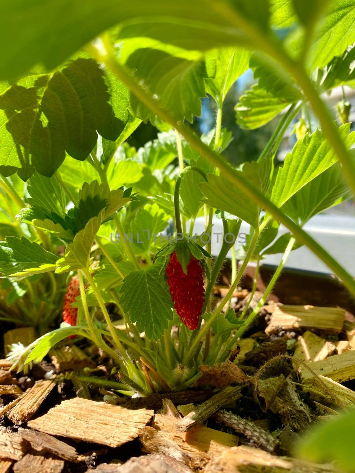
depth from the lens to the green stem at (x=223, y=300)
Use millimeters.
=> 157
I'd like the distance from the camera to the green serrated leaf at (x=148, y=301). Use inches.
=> 6.1
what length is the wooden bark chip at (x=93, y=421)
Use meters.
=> 0.034
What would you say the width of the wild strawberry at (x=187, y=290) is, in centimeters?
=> 1.0
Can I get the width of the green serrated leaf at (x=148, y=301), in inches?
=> 0.6
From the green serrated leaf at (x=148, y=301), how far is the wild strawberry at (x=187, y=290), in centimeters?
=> 1.3
